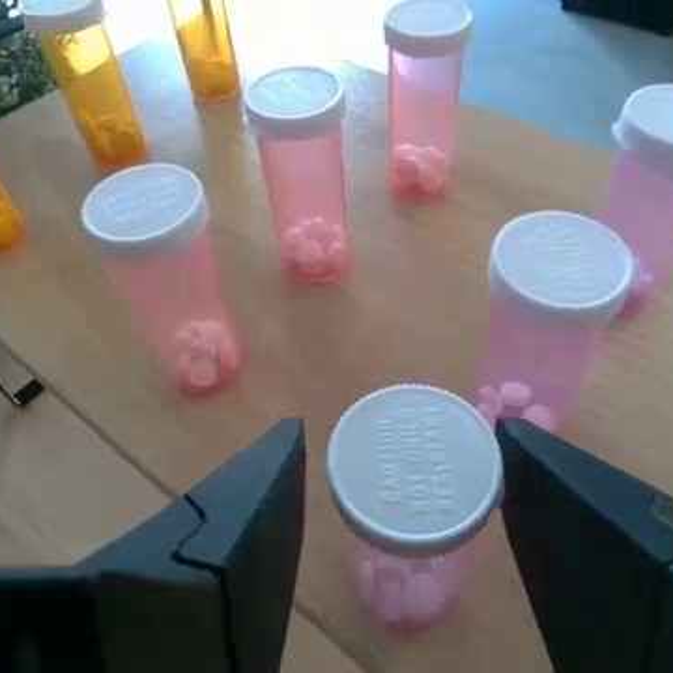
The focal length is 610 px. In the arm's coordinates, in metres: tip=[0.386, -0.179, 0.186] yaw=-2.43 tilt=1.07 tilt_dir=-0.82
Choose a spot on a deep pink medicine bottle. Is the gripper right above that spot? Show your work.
Deep pink medicine bottle: pixel (410, 503)
Spot straight below the gripper: (411, 440)
Gap right in the picture ≈ -0.001 m
Gap up in the picture ≈ -0.019 m
Picture right, in the arm's axes = (cos(yaw), sin(yaw)) = (cos(-2.43), sin(-2.43)) = (-0.757, -0.653)
Picture up, in the arm's axes = (-sin(yaw), cos(yaw)) = (0.653, -0.757)
Move = gap right · picture right + gap up · picture up = -0.001 · (-0.757, -0.653) + (-0.019) · (0.653, -0.757) = (-0.012, 0.015) m
Target = tip + move = (0.386, -0.179) + (-0.012, 0.015) = (0.374, -0.164) m
Length of the move = √((-0.012)² + 0.015²) = 0.019 m
Lined up (within 0.02 m)? 0.019 < 0.02, so yes
